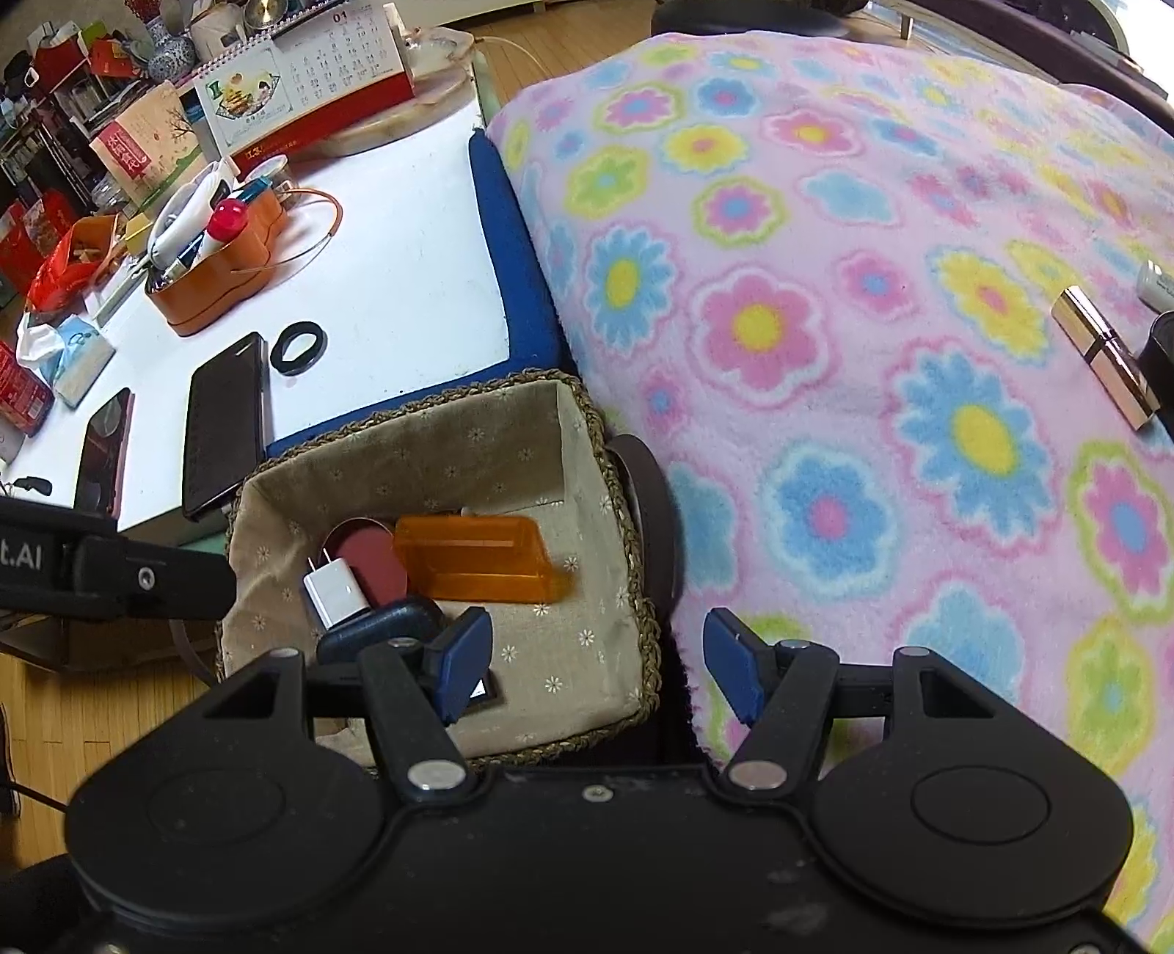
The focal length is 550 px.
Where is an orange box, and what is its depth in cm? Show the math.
Location: (478, 559)
Edge pixels: (399, 558), (551, 560)
Size in the image = √((551 - 399)² + (560 - 558)²) = 152 px
True size ≈ 9.1 cm
Distance = focal length × true size / size in the image = 550 × 9.1 / 152 = 32.9 cm
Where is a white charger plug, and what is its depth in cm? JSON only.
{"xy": [334, 596], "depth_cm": 30.9}
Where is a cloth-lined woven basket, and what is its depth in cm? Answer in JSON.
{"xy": [608, 470], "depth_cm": 25.4}
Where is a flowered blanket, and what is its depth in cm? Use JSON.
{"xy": [843, 330], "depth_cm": 19.7}
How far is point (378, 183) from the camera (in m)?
0.486
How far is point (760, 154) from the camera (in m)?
0.265
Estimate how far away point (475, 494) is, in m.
0.337
